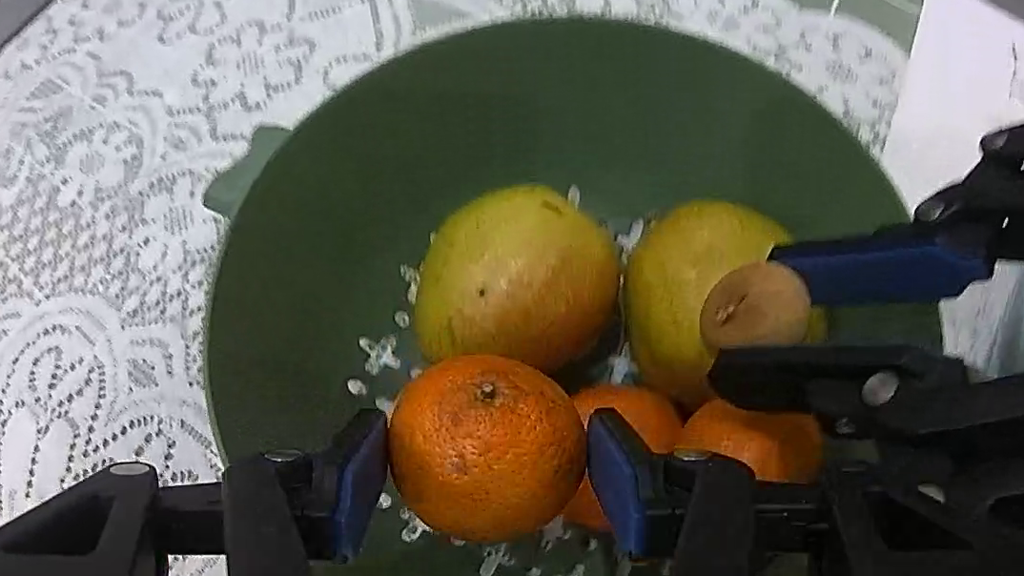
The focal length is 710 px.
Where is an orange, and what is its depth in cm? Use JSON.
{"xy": [488, 443], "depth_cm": 13.9}
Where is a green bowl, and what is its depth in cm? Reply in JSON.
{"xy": [636, 116], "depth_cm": 24.1}
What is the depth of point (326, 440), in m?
0.208
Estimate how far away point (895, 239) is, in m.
0.144
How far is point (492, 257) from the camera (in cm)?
20.6
